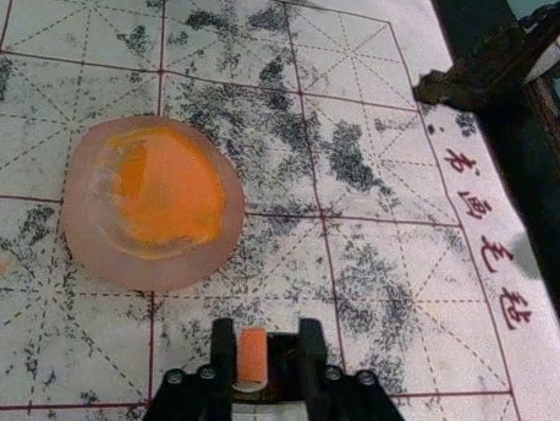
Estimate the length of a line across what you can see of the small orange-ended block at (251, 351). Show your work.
True size ≈ 1.9 cm
Edges: (251, 327), (251, 389)
Apparent size = 389 - 327 = 62 px
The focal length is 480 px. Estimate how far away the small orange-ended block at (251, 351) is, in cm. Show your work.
Depth = focal length · true size / apparent size = 480 · 1.9 / 62 = 14.7 cm
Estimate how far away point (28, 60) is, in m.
0.293
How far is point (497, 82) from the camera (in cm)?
35.2
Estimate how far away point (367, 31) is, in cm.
40.1
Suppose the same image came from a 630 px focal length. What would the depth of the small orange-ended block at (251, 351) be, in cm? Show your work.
Depth = focal length · true size / apparent size = 630 · 1.9 / 62 = 19.3 cm
